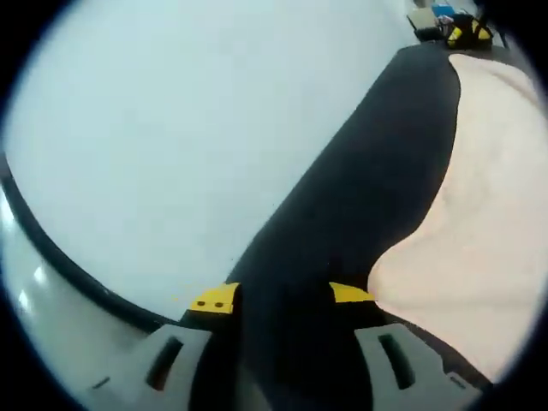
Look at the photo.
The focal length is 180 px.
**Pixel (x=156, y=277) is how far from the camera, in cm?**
30 centimeters.

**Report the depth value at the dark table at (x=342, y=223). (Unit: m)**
I'd estimate 0.25 meters.

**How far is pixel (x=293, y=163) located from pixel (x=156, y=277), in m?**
Roughly 0.40 meters.

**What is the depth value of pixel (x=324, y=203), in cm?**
I'd say 30 centimeters.

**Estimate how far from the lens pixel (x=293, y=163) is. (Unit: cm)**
The depth is 39 centimeters.

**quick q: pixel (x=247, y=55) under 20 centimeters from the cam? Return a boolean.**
False

